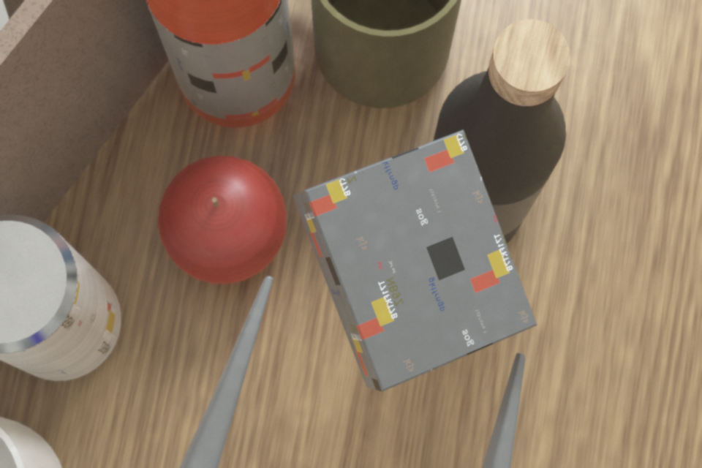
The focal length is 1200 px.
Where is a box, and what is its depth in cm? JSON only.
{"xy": [415, 261], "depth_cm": 46.2}
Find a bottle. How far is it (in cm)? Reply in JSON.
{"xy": [513, 118], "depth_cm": 49.8}
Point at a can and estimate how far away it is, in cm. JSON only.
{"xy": [52, 304], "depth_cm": 55.6}
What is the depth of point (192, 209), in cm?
62.8
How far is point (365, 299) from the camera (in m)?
0.46
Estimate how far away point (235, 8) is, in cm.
55.6
